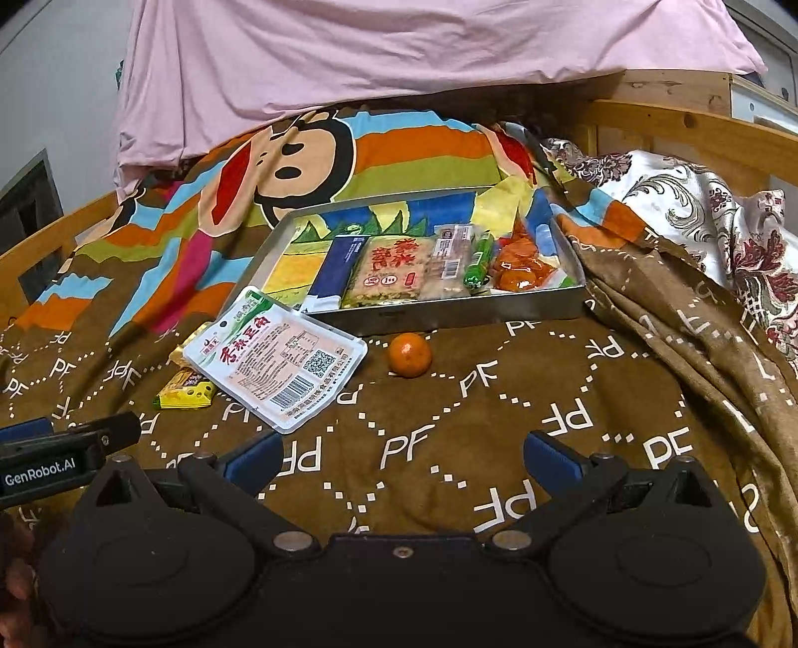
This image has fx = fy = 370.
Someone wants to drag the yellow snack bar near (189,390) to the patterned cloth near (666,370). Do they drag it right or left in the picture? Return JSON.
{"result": "right"}
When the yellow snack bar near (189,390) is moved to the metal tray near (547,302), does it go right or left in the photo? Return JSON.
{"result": "right"}
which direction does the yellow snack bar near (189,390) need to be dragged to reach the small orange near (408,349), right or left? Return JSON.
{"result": "right"}
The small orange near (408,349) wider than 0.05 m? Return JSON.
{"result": false}
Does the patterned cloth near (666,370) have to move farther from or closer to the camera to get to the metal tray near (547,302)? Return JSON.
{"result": "farther"}
